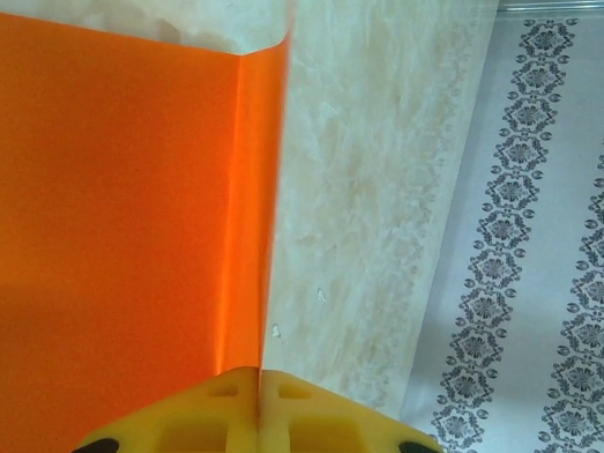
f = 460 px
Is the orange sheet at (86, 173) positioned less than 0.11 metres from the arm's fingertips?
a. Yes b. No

a. Yes

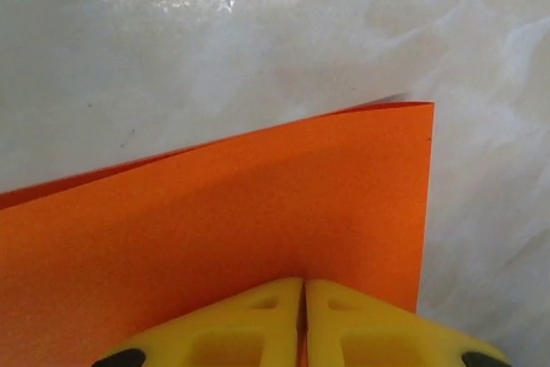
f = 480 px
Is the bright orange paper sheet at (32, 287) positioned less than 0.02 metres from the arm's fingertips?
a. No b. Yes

a. No

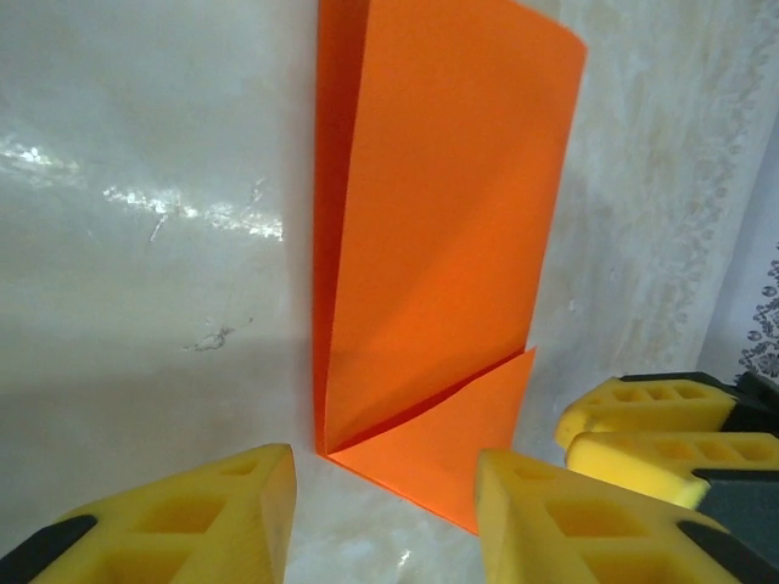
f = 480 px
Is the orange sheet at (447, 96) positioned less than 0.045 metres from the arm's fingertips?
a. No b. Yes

a. No

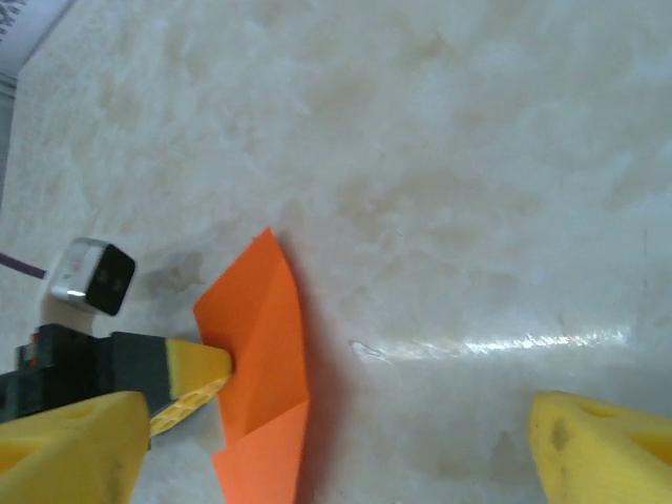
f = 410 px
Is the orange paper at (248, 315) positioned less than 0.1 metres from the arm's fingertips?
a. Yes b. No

b. No

